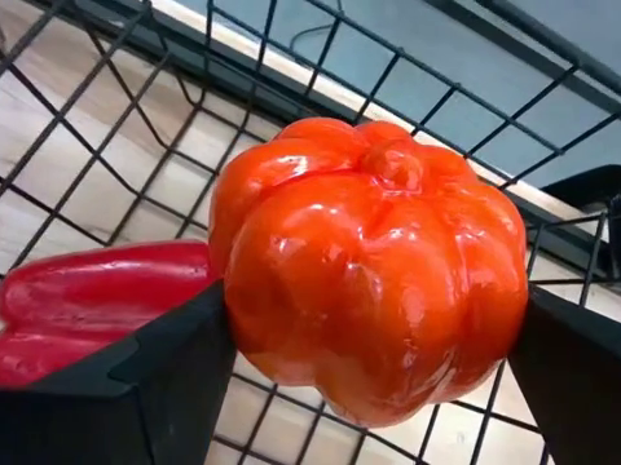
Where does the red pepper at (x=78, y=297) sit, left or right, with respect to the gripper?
left
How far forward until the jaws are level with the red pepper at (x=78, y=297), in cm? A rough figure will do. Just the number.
2
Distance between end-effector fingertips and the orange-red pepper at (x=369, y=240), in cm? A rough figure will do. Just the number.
3
